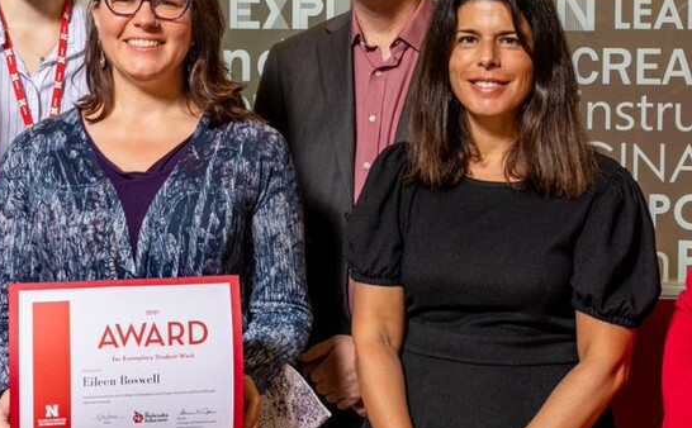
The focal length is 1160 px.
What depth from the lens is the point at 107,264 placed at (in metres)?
1.79

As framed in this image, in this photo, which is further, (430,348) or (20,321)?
(430,348)

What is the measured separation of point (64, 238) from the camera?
178 centimetres

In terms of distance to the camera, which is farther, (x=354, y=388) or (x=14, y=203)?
(x=354, y=388)

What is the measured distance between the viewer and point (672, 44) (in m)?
3.14

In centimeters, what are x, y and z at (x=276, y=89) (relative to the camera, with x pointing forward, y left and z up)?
(260, 15, 28)

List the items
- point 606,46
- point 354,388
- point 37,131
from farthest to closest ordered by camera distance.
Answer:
point 606,46, point 354,388, point 37,131

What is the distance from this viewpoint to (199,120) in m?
1.91

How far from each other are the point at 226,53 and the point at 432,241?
155 centimetres

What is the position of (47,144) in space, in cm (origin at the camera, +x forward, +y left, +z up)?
(184, 47, 11)

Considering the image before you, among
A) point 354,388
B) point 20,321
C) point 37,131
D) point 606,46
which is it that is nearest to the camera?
point 20,321

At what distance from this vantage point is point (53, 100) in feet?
7.95

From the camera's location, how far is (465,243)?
1936mm

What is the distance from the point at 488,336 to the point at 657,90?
1.48 meters

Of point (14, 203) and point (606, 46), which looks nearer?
point (14, 203)

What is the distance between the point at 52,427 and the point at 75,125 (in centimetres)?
51

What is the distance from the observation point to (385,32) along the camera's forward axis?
8.34 ft

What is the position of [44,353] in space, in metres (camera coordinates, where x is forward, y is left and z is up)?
(1.61, 0.41, -0.19)

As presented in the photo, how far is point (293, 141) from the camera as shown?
2536 millimetres

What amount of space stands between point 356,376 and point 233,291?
0.74m

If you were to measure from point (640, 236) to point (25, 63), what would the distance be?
1334 mm

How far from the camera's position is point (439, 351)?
194 centimetres

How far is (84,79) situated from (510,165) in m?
0.99
